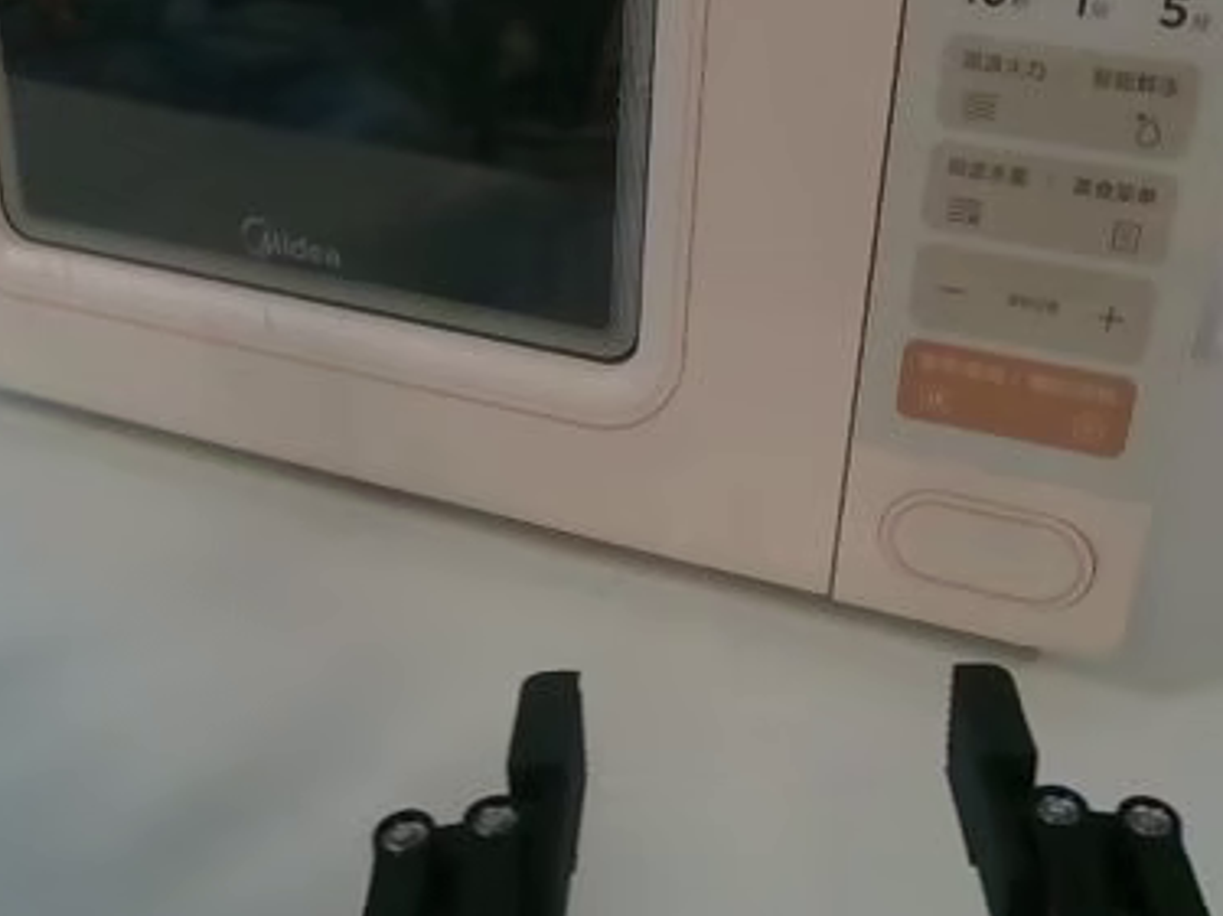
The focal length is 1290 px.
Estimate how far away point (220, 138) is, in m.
0.388
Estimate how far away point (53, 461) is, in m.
0.429
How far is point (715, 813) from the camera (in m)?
0.310
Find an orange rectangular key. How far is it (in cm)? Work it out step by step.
Location: (1015, 396)
Endpoints: (900, 374), (1130, 421)
Apparent size = √((1130 − 900)² + (421 − 374)²) = 235 px
Physical size ≈ 5.9 cm
Distance from the camera = focal length × physical size / apparent size = 1290 × 5.9 / 235 = 32.4 cm
